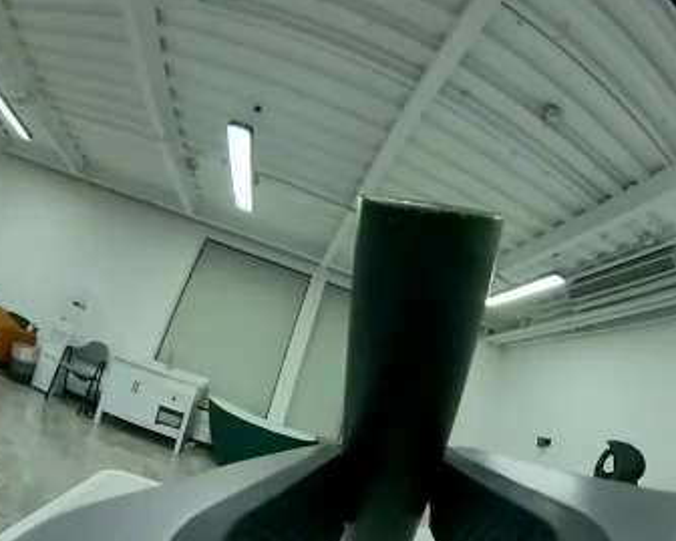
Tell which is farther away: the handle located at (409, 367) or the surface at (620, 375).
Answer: The surface at (620, 375).
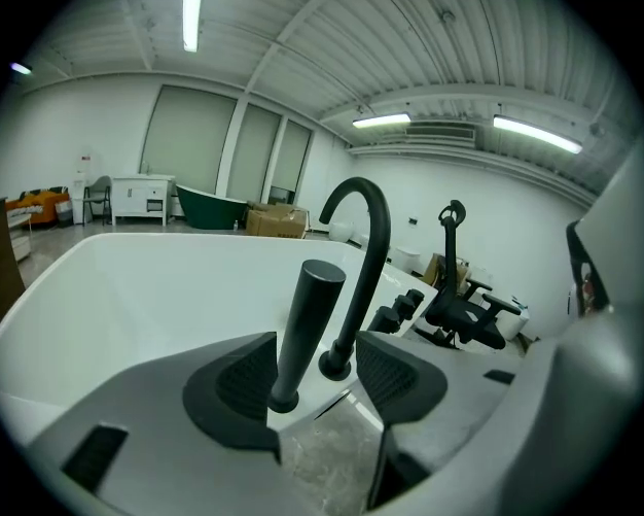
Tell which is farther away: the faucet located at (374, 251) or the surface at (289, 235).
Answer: The surface at (289, 235).
